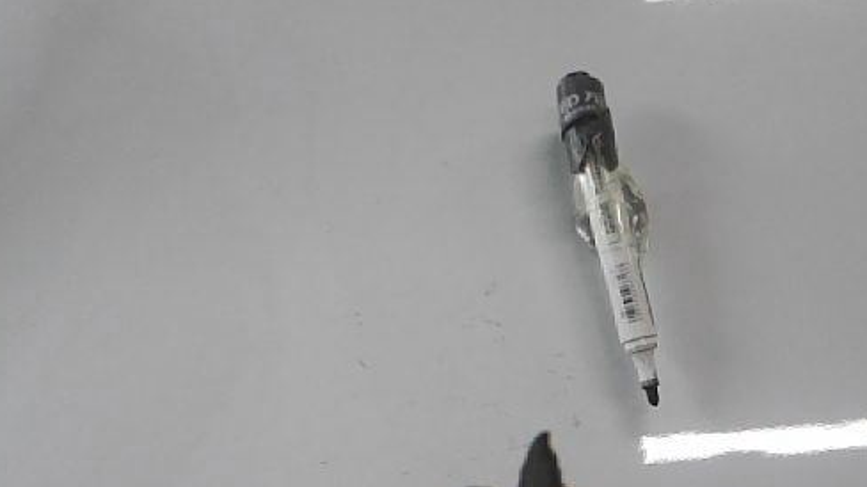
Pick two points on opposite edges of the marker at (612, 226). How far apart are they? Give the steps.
Real size ≈ 12.0 cm
Edge pixels: (588, 75), (636, 373)
Apparent size = √((636 - 588)² + (373 - 75)²) = 302 px
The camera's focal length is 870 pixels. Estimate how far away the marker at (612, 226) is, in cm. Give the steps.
Distance = focal length · real size / apparent size = 870 · 12.0 / 302 = 34.6 cm
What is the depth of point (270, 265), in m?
0.373
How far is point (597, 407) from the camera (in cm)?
35.3
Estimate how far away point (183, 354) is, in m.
0.369
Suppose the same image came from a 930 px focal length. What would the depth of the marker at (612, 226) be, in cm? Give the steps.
Distance = focal length · real size / apparent size = 930 · 12.0 / 302 = 37.0 cm
